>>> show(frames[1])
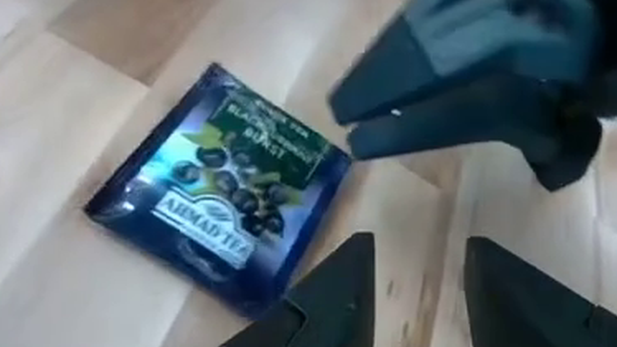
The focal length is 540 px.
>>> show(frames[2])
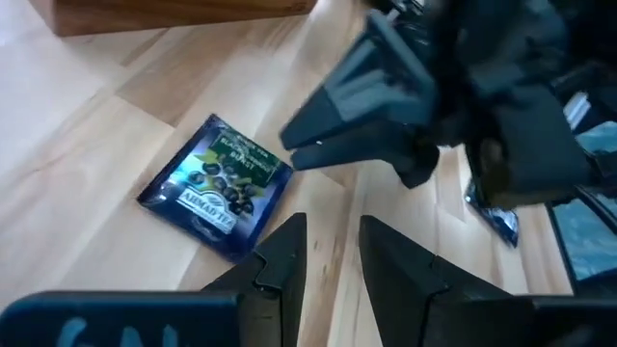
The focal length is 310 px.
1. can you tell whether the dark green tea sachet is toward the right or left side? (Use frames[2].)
left
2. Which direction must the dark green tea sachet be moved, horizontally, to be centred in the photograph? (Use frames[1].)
right
